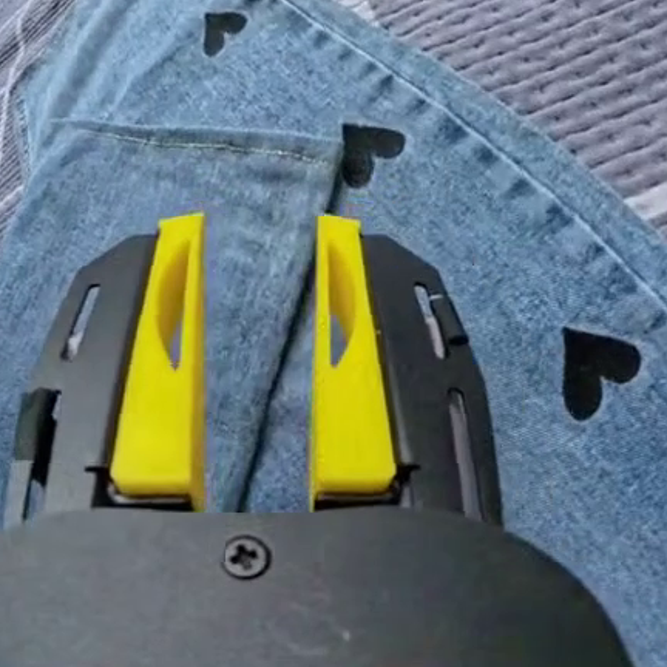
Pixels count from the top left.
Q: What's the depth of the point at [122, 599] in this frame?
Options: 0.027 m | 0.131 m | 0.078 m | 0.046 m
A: 0.046 m
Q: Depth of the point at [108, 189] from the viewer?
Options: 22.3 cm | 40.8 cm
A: 22.3 cm
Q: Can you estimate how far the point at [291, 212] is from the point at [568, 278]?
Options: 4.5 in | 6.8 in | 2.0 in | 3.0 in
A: 4.5 in
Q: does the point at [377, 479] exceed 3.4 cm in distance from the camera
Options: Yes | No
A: Yes
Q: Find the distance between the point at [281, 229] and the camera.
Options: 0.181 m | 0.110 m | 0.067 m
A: 0.181 m
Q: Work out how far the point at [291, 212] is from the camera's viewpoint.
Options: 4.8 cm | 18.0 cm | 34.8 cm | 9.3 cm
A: 18.0 cm
